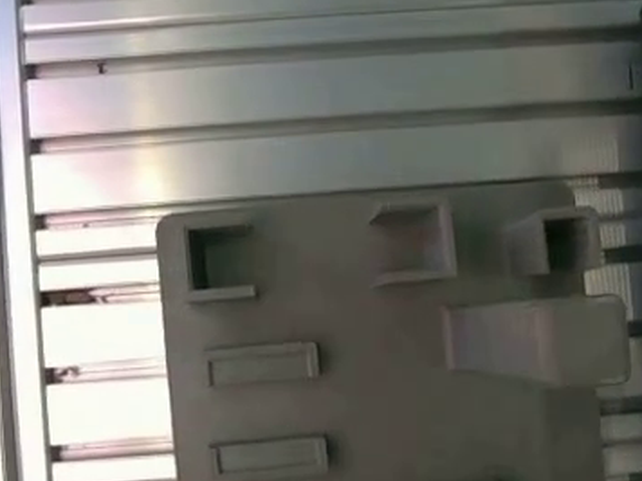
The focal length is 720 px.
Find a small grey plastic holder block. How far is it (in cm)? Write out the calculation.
Location: (554, 343)
Opposite edges: (536, 299), (536, 381)
Size in the image = 381 − 299 = 82 px
Real size ≈ 2.7 cm
Depth = focal length × real size / size in the image = 720 × 2.7 / 82 = 23.7 cm
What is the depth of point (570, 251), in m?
0.35
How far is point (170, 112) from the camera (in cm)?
37.2
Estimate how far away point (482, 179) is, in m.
0.37
